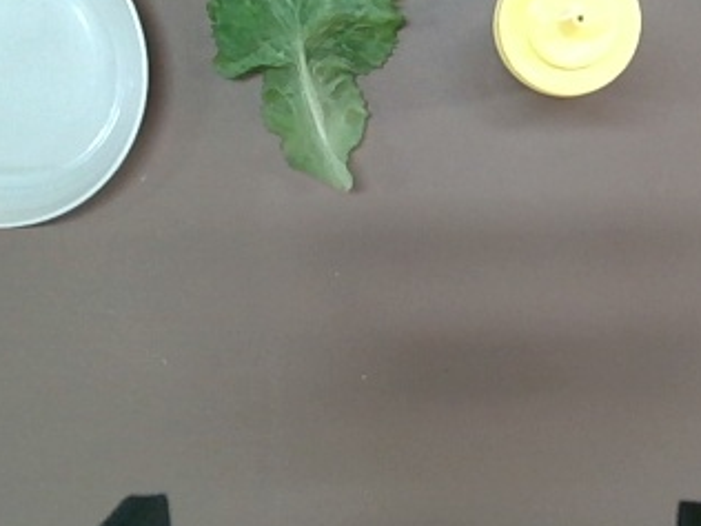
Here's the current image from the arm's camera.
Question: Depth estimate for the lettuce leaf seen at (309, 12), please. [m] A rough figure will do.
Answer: Close to 0.51 m.

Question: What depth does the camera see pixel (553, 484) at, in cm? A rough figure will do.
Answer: 57 cm, roughly.

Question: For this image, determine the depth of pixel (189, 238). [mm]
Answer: Approximately 570 mm.

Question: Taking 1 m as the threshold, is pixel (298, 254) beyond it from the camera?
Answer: Nope.

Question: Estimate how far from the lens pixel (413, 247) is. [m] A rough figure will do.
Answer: Around 0.55 m.

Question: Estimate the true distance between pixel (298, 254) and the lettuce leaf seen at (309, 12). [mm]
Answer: I'd say 152 mm.

